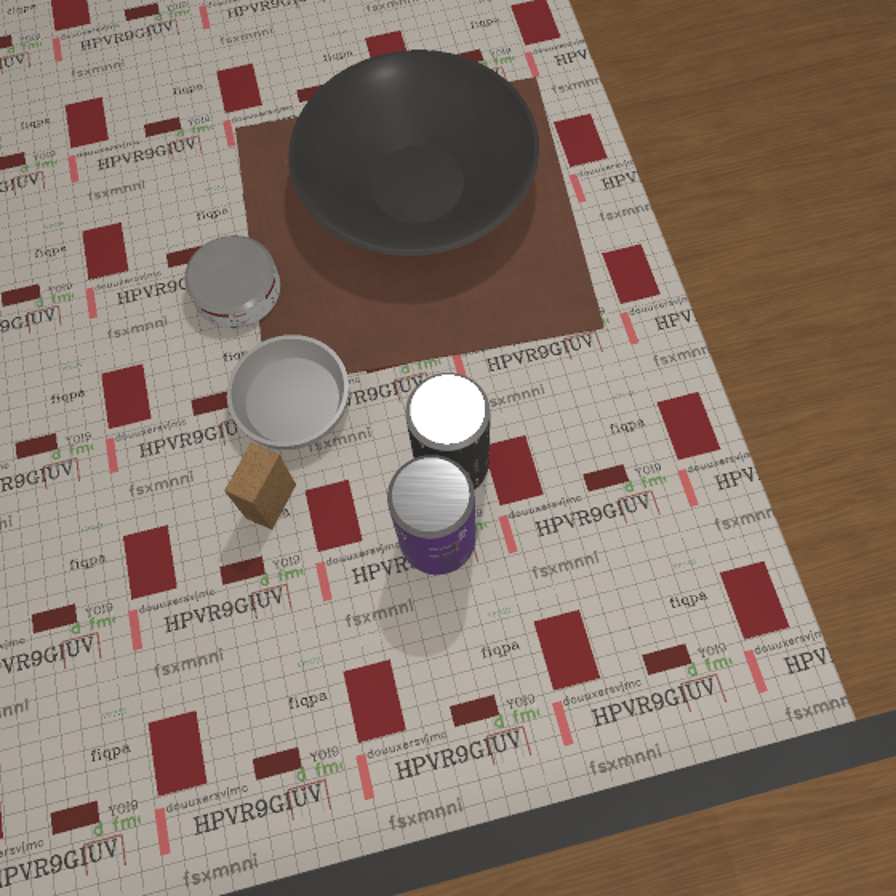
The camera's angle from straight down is 21 degrees.
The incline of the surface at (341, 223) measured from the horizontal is 43 degrees.
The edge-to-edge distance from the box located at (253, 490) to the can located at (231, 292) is 15.0 centimeters.
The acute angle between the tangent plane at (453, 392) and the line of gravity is 90 degrees.
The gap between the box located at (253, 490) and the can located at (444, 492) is 10.3 centimeters.
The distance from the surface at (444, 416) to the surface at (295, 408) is 19.0 centimeters.
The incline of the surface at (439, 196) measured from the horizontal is 0 degrees.
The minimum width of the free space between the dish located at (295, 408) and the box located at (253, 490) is 1.7 centimeters.
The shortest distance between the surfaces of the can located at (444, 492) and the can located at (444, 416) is 0.4 centimeters.
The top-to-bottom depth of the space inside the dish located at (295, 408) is 2.3 centimeters.
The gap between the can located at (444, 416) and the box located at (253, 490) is 10.7 centimeters.
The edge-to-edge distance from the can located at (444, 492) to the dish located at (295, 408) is 9.9 centimeters.
